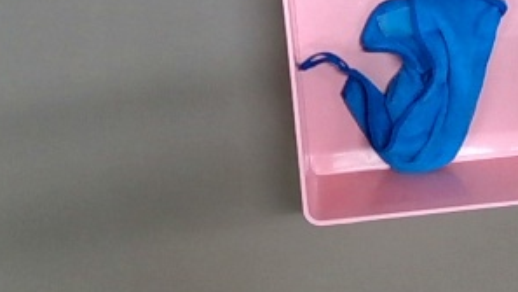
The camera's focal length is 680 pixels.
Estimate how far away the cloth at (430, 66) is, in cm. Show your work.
True size ≈ 13.1 cm
Endpoints: (377, 7), (473, 113)
Apparent size = √((473 - 377)² + (113 - 7)²) = 143 px
Depth = focal length × true size / apparent size = 680 × 13.1 / 143 = 62.3 cm
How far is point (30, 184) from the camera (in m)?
0.65
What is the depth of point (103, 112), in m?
0.64
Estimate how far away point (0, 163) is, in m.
0.65
